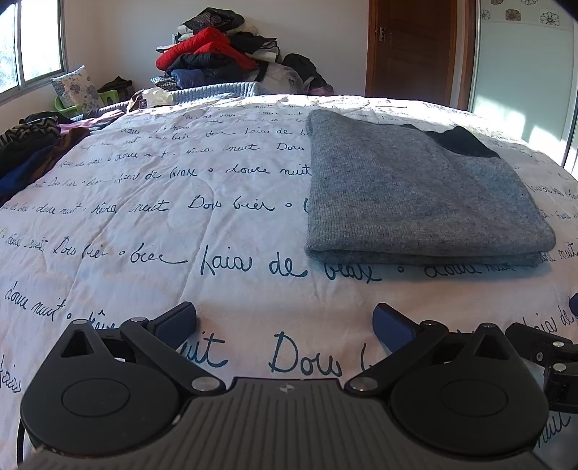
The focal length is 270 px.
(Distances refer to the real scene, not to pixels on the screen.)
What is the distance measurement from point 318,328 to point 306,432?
92 mm

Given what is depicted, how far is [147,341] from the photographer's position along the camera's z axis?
0.077m

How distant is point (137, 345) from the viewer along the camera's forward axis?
74 millimetres

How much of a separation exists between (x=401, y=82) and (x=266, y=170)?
2.495m

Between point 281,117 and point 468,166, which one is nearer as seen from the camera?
point 468,166

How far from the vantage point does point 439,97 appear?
205.8 cm

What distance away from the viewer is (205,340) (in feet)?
0.431

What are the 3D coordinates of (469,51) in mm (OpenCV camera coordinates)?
(1027, -1062, 941)

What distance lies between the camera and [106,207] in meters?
0.239

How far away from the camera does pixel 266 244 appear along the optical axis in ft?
0.618

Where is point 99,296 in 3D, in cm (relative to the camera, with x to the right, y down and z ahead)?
(-12.7, 3.7, 15.1)

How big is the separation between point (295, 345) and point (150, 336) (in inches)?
2.92

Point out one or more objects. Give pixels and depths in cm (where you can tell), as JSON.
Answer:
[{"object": "grey knit sweater", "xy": [415, 195], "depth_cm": 17.3}, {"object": "black garment", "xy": [459, 143], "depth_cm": 28.2}, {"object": "pale sliding panel", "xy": [524, 83]}, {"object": "brown door", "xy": [415, 47], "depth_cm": 176.6}]

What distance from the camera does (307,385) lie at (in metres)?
0.061

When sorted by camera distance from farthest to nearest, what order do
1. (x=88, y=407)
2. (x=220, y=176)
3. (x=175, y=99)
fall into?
(x=175, y=99) → (x=220, y=176) → (x=88, y=407)

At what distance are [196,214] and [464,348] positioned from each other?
21.0 centimetres

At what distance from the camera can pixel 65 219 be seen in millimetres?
226

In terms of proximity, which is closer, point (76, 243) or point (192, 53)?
point (76, 243)
